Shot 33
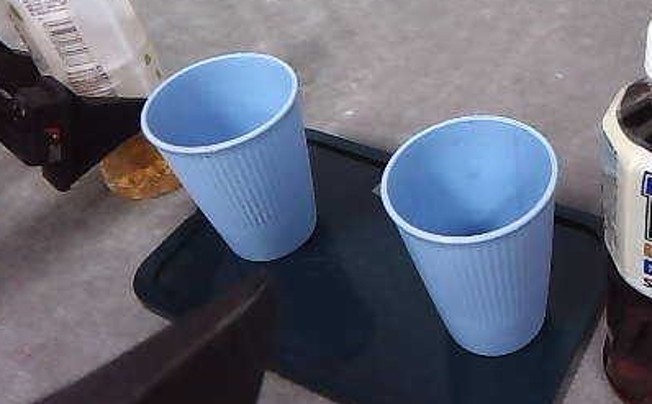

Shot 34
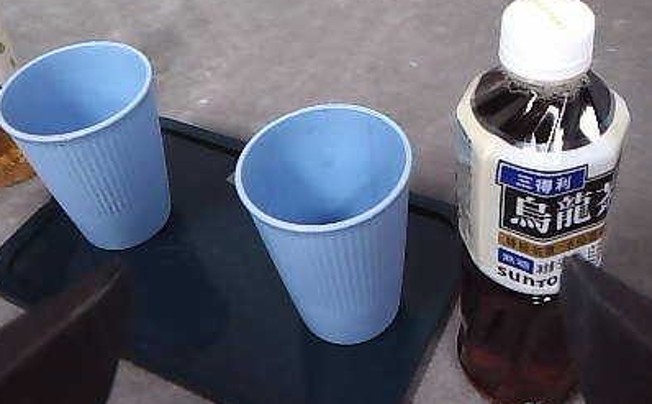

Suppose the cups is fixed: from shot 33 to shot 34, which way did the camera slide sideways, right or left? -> Right.
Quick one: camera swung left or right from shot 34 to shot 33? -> Left.
